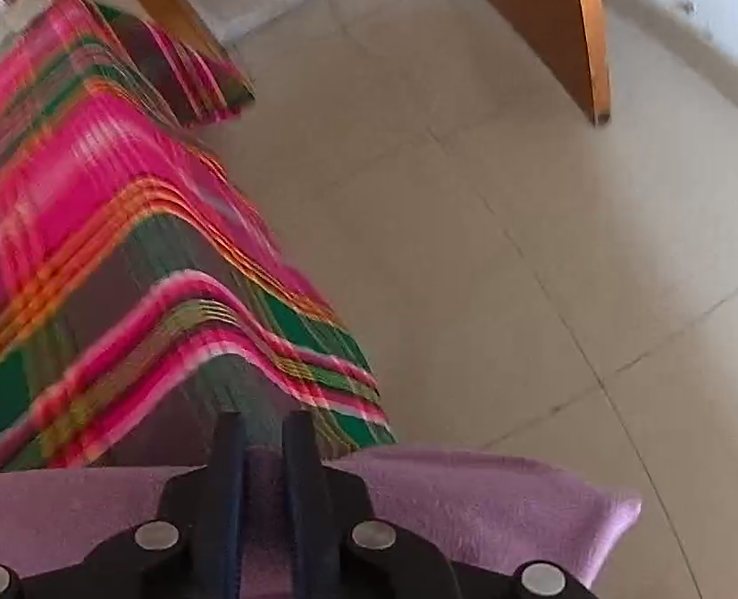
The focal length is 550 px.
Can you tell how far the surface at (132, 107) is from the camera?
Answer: Roughly 28.3cm from the viewpoint.
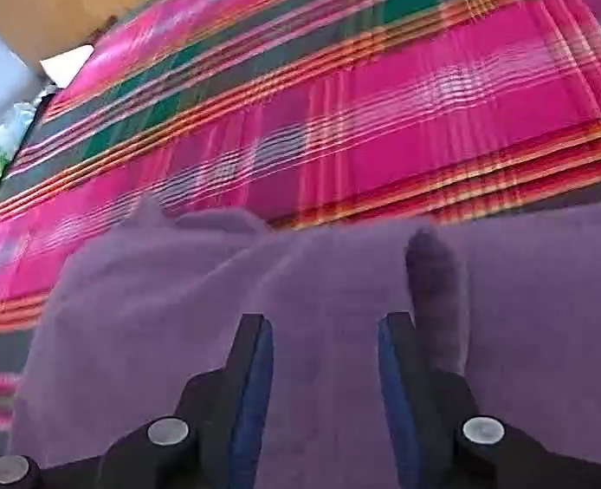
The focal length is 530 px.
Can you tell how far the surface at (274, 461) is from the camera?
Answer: Roughly 14.8cm from the viewpoint.
